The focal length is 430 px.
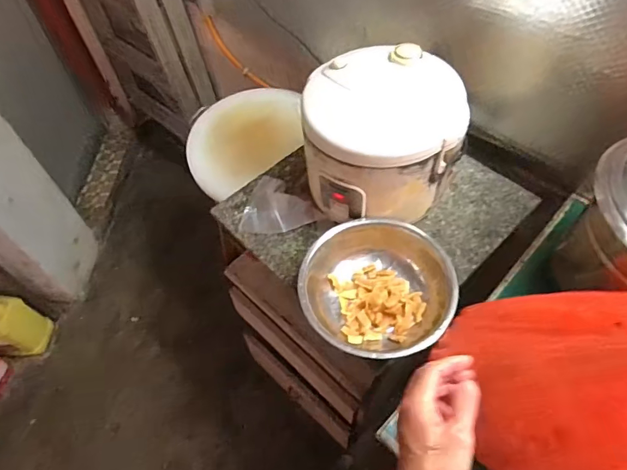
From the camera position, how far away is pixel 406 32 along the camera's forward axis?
963mm

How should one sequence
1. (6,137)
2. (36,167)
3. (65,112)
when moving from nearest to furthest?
1. (6,137)
2. (36,167)
3. (65,112)

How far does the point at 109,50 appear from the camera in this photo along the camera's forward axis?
183.5cm

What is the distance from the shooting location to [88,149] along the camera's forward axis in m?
1.941

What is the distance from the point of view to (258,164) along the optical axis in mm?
1173

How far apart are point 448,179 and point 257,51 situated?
75.4 centimetres

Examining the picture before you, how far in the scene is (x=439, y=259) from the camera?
2.250ft

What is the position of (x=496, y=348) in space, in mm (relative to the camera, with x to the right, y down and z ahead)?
(237, 147, 562)

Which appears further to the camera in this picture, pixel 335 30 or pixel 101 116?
pixel 101 116

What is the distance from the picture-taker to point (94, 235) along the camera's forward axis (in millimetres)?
1730

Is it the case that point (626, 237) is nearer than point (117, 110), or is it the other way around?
point (626, 237)

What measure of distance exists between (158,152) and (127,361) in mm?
1174

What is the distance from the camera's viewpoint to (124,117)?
2.097 m

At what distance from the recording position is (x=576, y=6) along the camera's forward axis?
0.653 metres

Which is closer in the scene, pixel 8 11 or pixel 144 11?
pixel 144 11

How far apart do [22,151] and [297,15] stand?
37.18 inches

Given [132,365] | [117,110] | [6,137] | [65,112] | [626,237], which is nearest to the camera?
[626,237]

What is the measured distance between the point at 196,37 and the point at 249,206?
3.073 ft

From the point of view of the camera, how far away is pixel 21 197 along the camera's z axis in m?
1.301

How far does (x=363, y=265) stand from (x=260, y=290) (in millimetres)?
376

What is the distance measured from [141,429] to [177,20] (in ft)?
4.536

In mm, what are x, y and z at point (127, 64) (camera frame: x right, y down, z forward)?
(-825, -756, 1919)

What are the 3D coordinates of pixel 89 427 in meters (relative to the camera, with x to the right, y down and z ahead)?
(-0.764, 0.657, 1.476)
